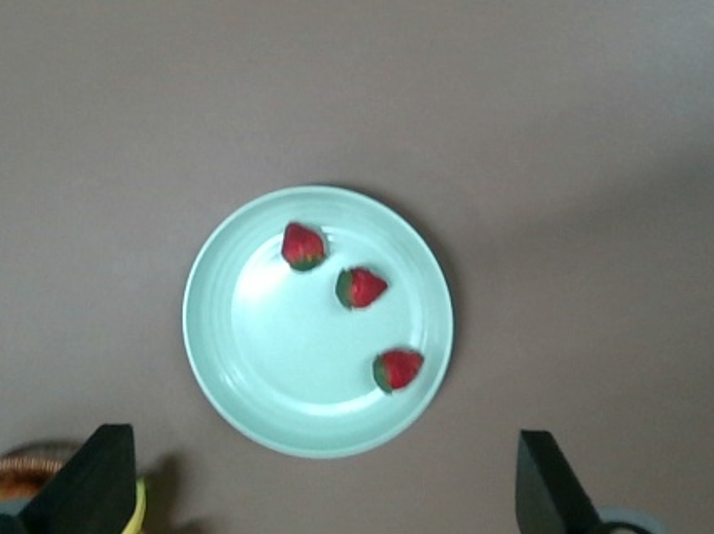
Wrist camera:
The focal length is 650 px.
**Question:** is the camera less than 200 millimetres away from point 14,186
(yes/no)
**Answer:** no

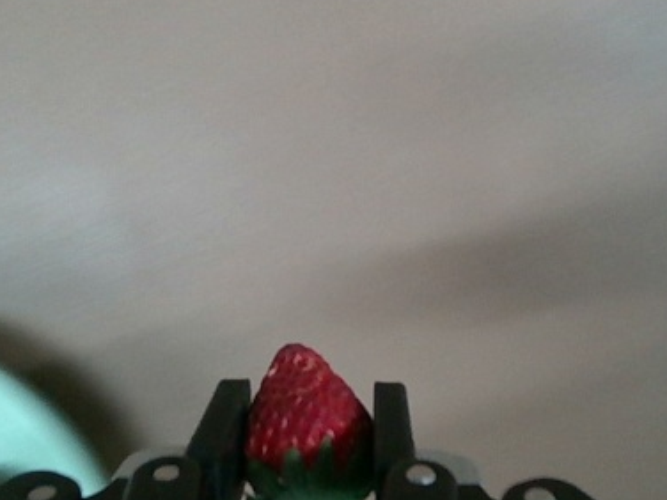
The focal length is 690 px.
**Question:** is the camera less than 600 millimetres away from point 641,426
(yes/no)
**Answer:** yes

